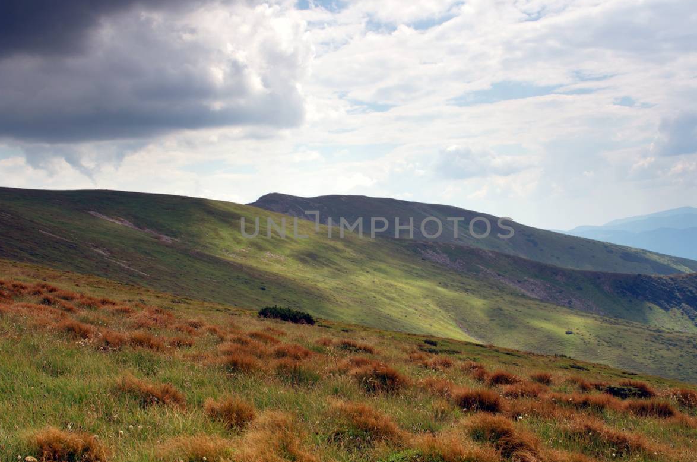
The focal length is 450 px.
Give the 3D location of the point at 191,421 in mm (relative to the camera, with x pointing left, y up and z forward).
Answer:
(2408, -2966, 7246)

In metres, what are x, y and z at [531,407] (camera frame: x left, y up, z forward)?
(-4.42, -4.25, 10.70)

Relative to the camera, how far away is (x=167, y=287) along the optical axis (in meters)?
77.8

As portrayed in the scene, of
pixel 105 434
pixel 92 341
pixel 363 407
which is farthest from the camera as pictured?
pixel 92 341

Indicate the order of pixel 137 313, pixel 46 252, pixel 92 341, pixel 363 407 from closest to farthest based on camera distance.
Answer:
pixel 363 407, pixel 92 341, pixel 137 313, pixel 46 252

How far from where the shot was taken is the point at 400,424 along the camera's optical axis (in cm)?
855

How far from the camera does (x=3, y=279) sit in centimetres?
2514

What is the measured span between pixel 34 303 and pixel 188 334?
325 inches

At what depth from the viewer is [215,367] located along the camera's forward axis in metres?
11.4

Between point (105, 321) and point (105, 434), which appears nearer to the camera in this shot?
point (105, 434)

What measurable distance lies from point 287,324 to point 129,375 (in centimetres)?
2175

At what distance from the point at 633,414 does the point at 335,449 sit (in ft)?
33.0

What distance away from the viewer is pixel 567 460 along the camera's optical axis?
6.89 metres

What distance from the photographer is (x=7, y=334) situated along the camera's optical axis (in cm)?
1231

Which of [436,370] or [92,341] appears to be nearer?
[92,341]

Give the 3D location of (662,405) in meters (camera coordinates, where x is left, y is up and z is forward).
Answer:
(-9.30, -5.18, 12.92)

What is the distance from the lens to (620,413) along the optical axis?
12.3 metres

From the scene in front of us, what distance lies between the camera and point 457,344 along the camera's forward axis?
185 ft

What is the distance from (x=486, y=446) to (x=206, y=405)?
4.70 meters

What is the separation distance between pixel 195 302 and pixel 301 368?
4042 centimetres

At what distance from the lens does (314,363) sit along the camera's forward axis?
42.6 feet

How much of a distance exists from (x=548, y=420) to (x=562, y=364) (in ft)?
139

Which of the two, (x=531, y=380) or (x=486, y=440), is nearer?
(x=486, y=440)
